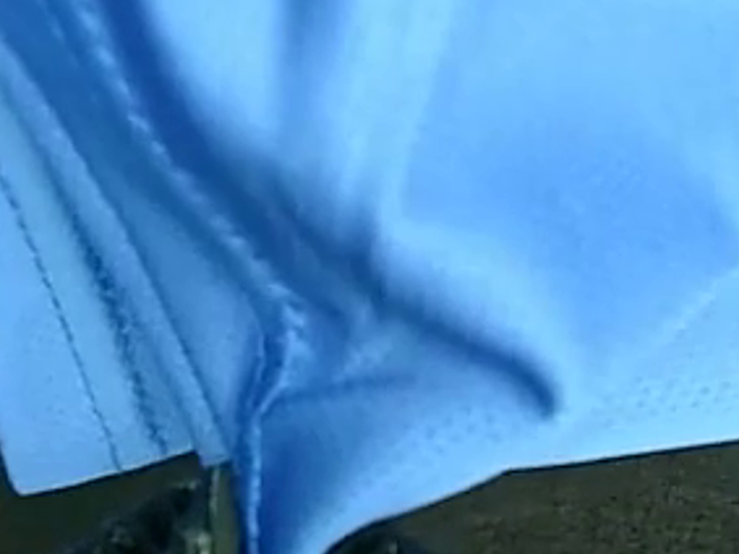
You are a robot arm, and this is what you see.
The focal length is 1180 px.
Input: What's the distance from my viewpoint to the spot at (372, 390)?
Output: About 13.1 cm.
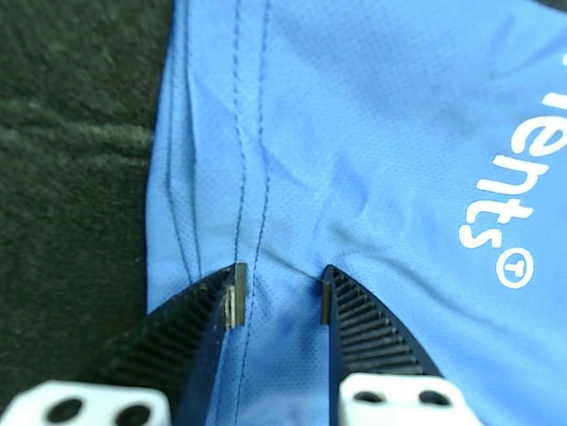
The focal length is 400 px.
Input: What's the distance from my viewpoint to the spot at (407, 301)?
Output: About 14.2 cm.
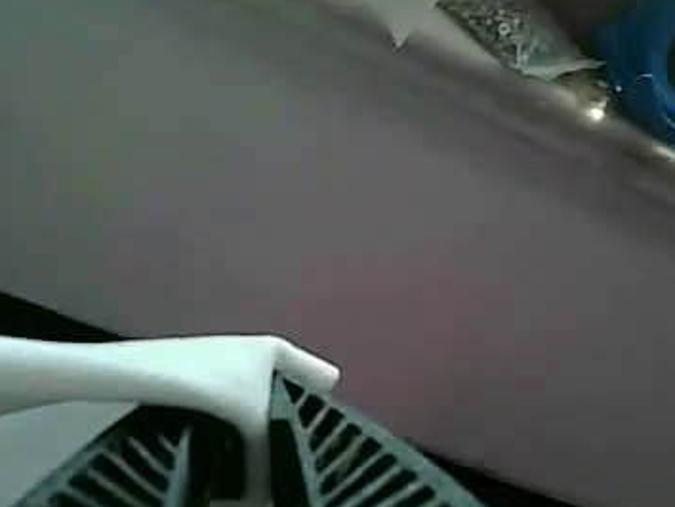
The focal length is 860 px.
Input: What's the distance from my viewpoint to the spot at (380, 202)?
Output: About 46.7 cm.
